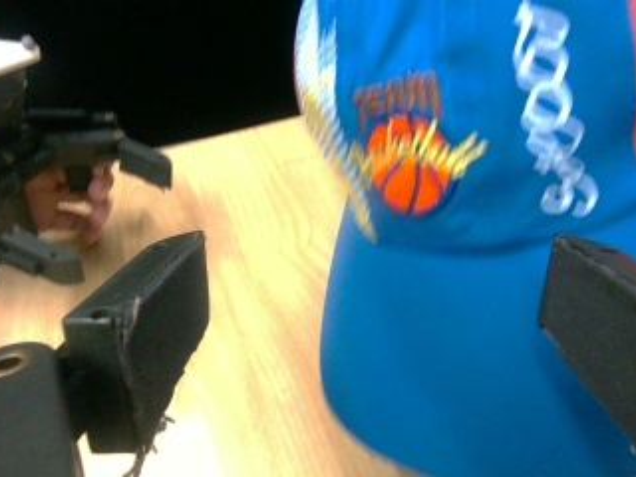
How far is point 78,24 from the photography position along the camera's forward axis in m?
0.96

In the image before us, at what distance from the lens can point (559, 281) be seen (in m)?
0.09

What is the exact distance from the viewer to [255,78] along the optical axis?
1.21m

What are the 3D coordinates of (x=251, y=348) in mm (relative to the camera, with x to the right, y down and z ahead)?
(-44, 74, 291)

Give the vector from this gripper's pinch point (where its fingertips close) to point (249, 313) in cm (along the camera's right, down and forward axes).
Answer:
(-6.1, 4.7, 20.0)

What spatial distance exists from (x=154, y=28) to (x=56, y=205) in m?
0.86

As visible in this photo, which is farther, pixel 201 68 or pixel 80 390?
pixel 201 68

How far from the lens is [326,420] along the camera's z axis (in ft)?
0.84

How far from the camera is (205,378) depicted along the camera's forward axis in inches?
10.93

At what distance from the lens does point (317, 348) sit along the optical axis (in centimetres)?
28.9

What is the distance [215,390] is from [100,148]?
0.598 ft

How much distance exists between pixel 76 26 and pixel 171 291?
112.7 cm

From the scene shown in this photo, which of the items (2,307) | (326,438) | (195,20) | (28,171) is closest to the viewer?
(326,438)

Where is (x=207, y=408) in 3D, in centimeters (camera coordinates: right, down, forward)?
(-6.7, 10.3, 26.3)

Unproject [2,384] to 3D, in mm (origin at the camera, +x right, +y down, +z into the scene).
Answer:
(-41, 19, 57)

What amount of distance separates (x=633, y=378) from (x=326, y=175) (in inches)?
14.48

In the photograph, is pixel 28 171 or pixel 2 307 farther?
pixel 2 307

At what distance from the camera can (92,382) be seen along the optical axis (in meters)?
0.07

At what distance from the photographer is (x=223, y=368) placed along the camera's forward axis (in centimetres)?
28.2

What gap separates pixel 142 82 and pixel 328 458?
111.5 cm

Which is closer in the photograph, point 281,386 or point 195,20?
point 281,386

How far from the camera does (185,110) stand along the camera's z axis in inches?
47.89

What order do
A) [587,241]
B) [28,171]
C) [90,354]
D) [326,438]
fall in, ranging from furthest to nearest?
[28,171], [326,438], [587,241], [90,354]

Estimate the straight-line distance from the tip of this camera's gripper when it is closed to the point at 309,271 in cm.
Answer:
22.8

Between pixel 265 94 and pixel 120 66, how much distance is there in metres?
0.38

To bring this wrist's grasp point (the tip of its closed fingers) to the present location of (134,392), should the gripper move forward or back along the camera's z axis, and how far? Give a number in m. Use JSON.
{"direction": "back", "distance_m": 0.044}

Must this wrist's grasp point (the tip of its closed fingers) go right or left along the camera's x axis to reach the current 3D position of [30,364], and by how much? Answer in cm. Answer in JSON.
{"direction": "left", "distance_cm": 5.2}
